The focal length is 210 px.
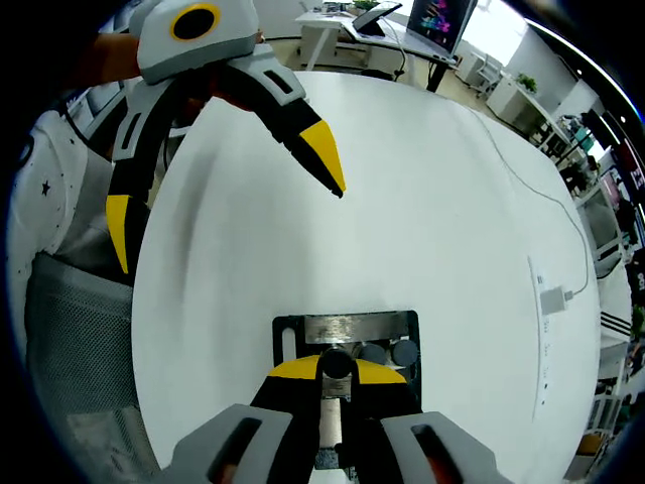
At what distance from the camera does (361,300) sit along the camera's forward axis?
0.200 metres

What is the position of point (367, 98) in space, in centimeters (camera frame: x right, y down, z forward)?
(6.6, -30.0, 32.1)

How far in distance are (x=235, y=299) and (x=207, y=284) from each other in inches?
1.39

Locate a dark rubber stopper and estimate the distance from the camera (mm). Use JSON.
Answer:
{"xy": [336, 360], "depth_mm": 120}

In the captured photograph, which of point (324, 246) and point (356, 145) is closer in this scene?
point (324, 246)

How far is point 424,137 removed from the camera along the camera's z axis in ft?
0.981

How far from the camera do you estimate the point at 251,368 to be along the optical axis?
16.7 cm

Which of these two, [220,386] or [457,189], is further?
[457,189]

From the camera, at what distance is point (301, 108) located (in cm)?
10.7

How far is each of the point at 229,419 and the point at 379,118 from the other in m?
0.396

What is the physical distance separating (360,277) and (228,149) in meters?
0.243

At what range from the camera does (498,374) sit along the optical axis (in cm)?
18.4

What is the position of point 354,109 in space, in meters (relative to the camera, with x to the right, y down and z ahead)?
(0.037, -0.251, 0.301)

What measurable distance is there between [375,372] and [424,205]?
0.723ft

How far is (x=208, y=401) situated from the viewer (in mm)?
147

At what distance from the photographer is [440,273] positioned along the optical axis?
0.219m

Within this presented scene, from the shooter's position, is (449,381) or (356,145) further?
(356,145)

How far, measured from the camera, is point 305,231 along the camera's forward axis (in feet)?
0.710
